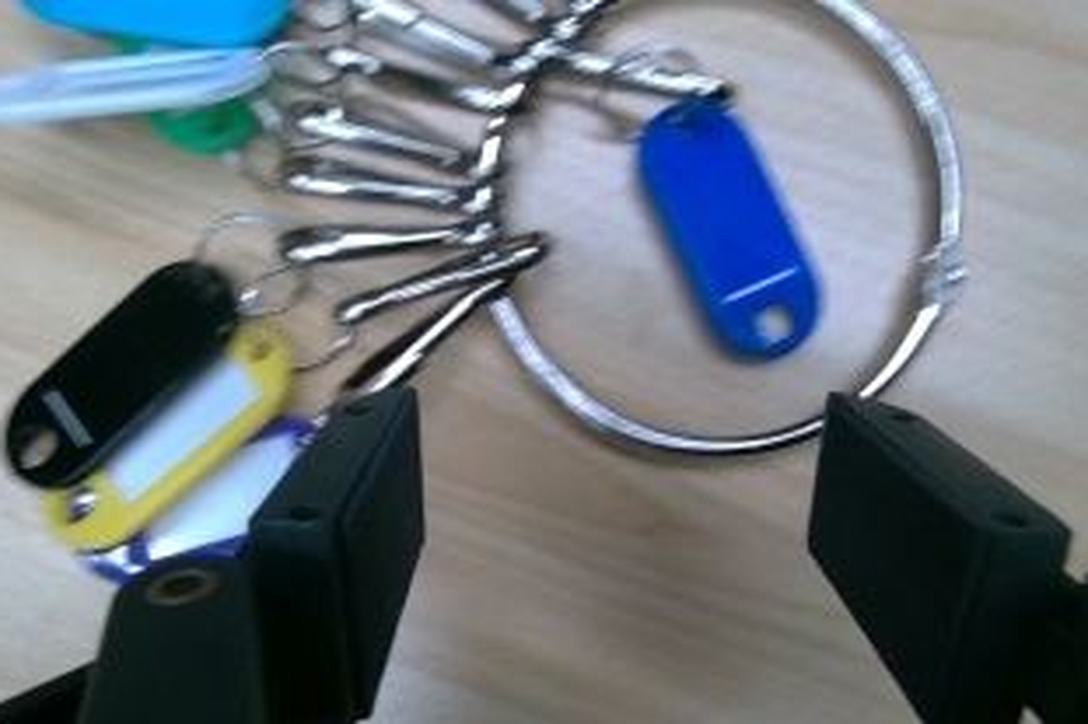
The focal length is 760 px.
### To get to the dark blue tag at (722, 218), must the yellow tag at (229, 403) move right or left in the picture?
right

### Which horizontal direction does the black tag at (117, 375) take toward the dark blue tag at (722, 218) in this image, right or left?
right

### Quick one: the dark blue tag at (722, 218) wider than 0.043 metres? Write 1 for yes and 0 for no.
0

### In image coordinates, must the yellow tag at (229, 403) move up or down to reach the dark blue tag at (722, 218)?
up

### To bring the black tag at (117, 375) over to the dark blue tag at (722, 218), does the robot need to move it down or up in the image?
up

